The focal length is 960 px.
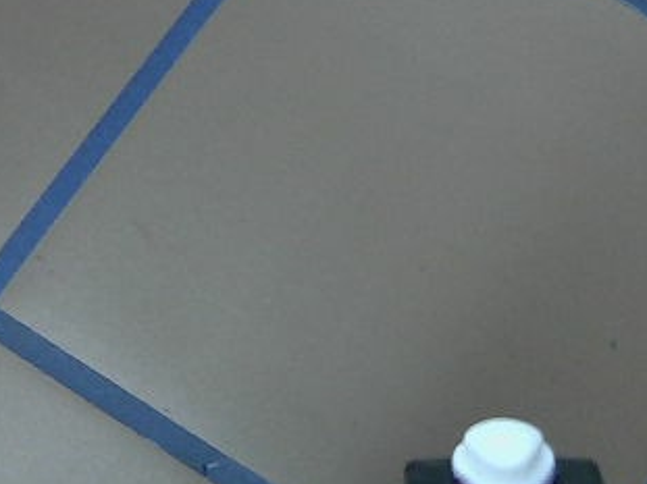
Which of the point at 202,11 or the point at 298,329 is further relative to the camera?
the point at 202,11

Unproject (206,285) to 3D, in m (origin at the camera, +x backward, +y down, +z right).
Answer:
(-0.364, 0.016, -0.042)

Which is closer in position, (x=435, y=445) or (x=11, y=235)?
(x=435, y=445)

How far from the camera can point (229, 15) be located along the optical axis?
0.387 m

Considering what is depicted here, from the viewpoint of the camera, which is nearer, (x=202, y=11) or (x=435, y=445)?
(x=435, y=445)

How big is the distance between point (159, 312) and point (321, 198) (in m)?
0.072

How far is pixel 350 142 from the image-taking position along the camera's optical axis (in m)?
0.373

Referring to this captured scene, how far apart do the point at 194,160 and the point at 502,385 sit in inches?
5.64

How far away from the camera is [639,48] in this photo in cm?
37.4

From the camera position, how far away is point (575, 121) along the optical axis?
36.9 cm

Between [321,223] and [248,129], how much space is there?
0.154 ft

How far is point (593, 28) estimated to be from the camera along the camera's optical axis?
377 mm

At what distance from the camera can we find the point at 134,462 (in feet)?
1.156

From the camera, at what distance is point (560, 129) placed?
36.9cm

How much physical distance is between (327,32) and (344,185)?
64 mm

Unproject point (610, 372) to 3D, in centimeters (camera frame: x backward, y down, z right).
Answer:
(-34.8, 4.8, 10.5)

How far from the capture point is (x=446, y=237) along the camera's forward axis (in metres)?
0.362

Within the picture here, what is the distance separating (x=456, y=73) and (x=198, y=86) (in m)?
0.101

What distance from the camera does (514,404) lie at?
348 mm

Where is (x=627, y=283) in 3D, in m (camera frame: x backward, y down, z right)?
(-0.355, 0.016, 0.114)

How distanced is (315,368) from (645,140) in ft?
0.507
